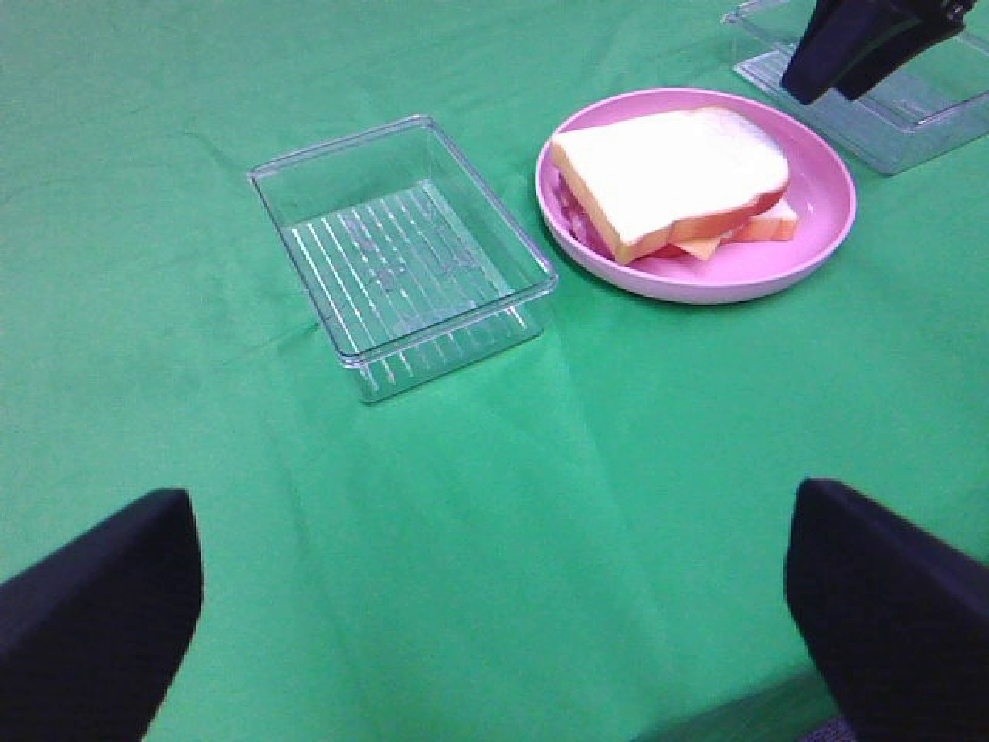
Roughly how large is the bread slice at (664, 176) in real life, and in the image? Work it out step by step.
Real size ≈ 14.1 cm
Endpoints: (580, 202), (776, 144)
Size in the image = √((776 − 580)² + (202 − 144)²) = 204 px
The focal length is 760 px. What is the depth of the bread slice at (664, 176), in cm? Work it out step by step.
Depth = focal length × real size / size in the image = 760 × 14.1 / 204 = 52.5 cm
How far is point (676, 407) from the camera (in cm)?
43.3
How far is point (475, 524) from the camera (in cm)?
38.9
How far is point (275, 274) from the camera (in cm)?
51.1
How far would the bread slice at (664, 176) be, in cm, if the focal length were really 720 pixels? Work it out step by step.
Depth = focal length × real size / size in the image = 720 × 14.1 / 204 = 49.8 cm
